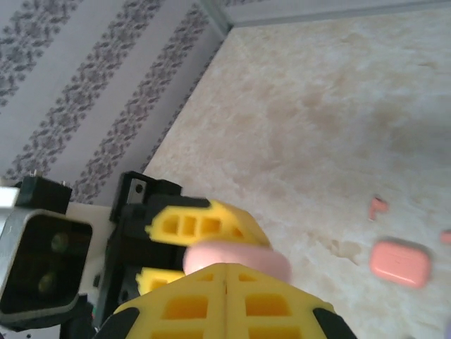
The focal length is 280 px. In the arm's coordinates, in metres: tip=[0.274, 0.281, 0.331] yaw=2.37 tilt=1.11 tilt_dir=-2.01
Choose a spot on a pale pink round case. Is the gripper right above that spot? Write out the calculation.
Pale pink round case: pixel (202, 254)
Where the gripper would land: (376, 324)
Gap right in the image: about -0.022 m
Gap up in the image: about 0.014 m
Image right, in the arm's axes = (cos(yaw), sin(yaw)) = (cos(2.37), sin(2.37)) = (-0.717, 0.697)
Image up, in the arm's axes = (-sin(yaw), cos(yaw)) = (-0.697, -0.717)
Move = gap right * image right + gap up * image up = -0.022 * (-0.717, 0.697) + 0.014 * (-0.697, -0.717) = (0.006, -0.025) m
Goal = tip + move = (0.274, 0.281) + (0.006, -0.025) = (0.280, 0.256) m
Distance to move = sqrt(0.006^2 + (-0.025)^2) = 0.026 m
Lined up (within 0.02 m)? 0.026 >= 0.02, so no
